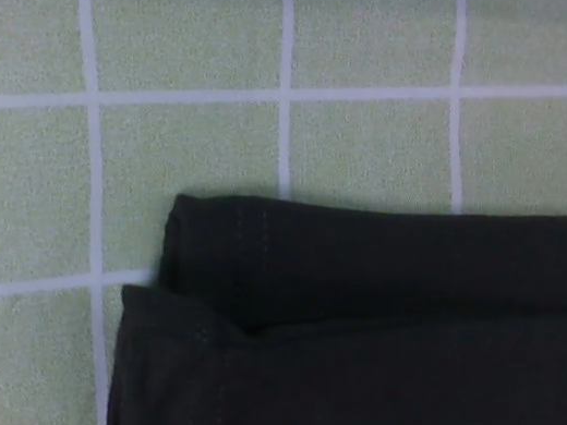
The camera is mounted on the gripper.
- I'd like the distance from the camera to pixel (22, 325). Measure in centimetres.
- Roughly 20.1cm from the viewpoint.
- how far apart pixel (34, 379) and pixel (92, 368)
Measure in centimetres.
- They're about 1.3cm apart.
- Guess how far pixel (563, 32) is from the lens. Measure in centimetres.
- I'd say 26.5cm.
